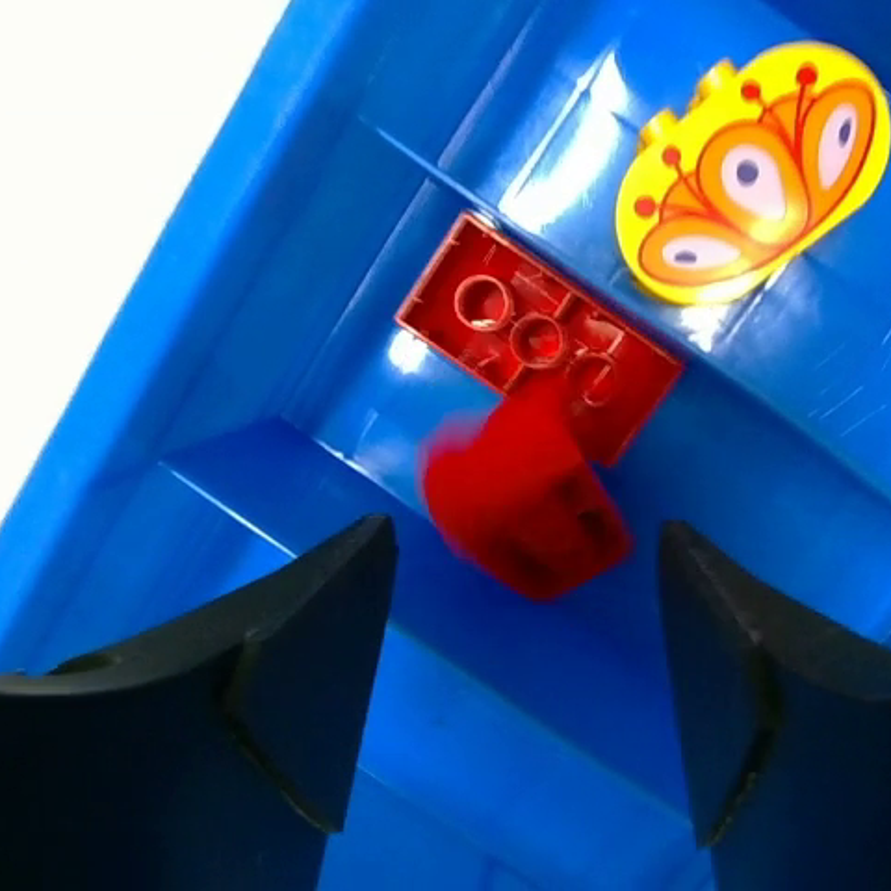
Centering the tool tip on the studded red brick @ (x=537, y=346) calls for a sideways translation of 0.2 cm to the right.
The scene depth at the studded red brick @ (x=537, y=346) is 17.9 cm.
Seen from the wrist camera, the blurred red brick @ (x=520, y=498) is offset from the fingertips by 0.2 cm to the left.
